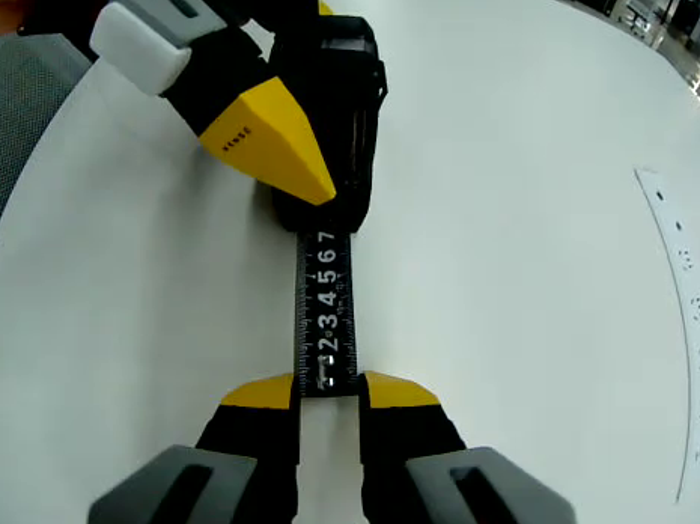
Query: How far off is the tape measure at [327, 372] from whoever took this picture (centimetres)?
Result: 11.1 cm
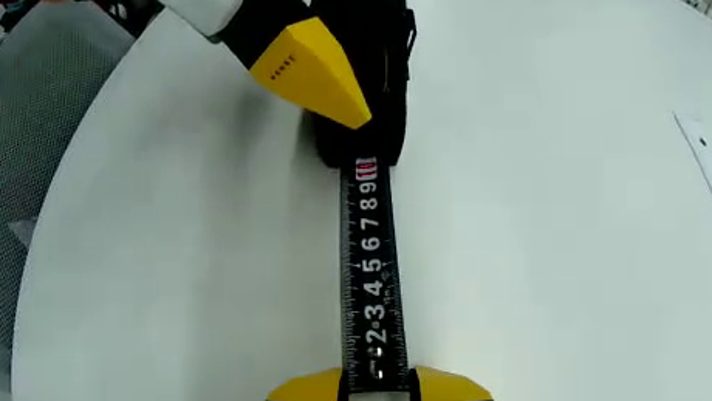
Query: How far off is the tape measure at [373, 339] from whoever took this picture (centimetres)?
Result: 11.7 cm
